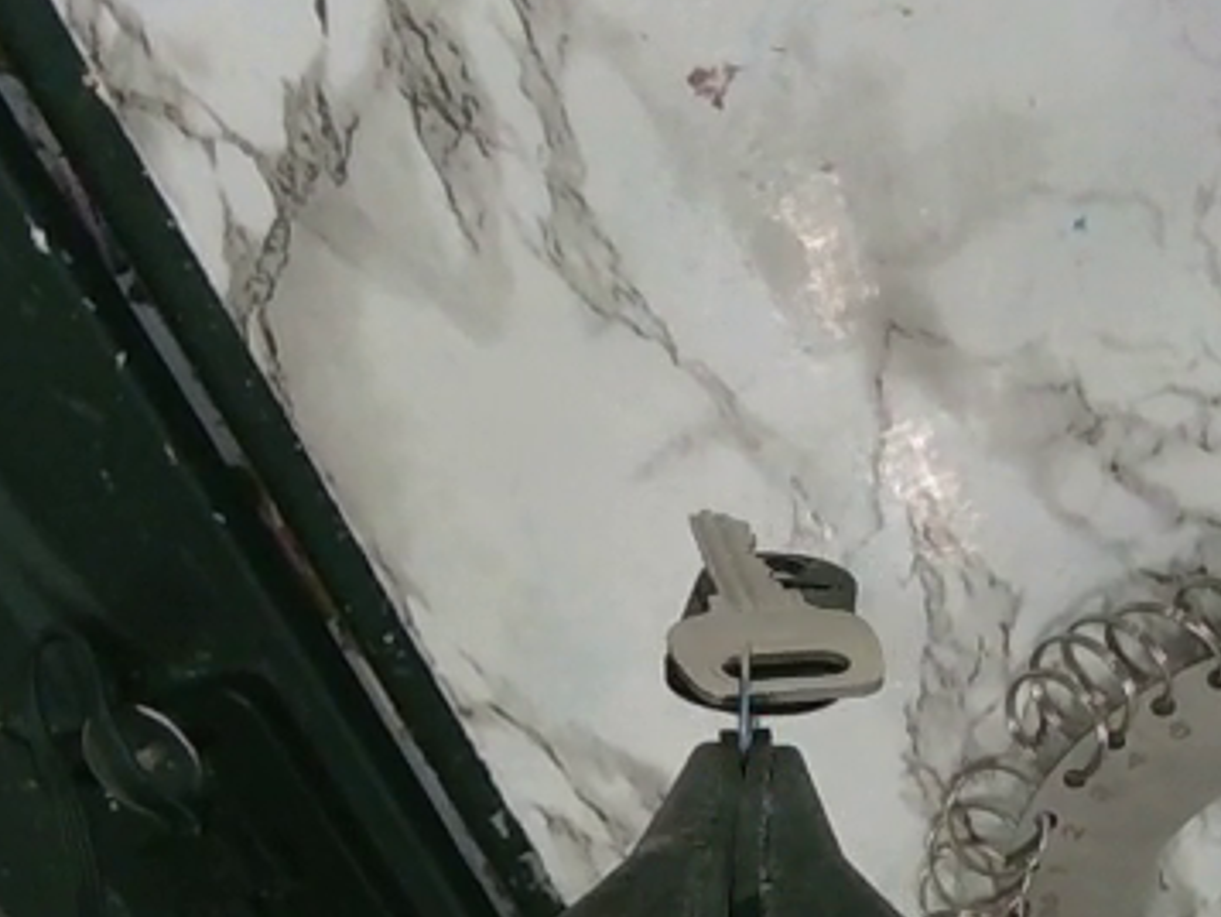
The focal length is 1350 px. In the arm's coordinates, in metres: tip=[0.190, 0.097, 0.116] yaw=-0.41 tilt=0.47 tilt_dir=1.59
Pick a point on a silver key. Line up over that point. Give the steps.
Silver key: pixel (808, 651)
Spot straight below the gripper: (773, 716)
Error right in the picture ≈ 0.003 m
Error up in the picture ≈ 0.008 m
Picture right, in the arm's axes = (cos(yaw), sin(yaw)) = (cos(-0.41), sin(-0.41)) = (0.917, -0.399)
Picture up, in the arm's axes = (-sin(yaw), cos(yaw)) = (0.399, 0.917)
Move = error right × picture right + error up × picture up = 0.003 × (0.917, -0.399) + 0.008 × (0.399, 0.917) = (0.006, 0.006) m
Goal = tip + move = (0.190, 0.097) + (0.006, 0.006) = (0.196, 0.103) m
Length of the move = √(0.006² + 0.006²) = 0.008 m
Already lined up (within 0.02 m)? 0.008 < 0.02, so yes
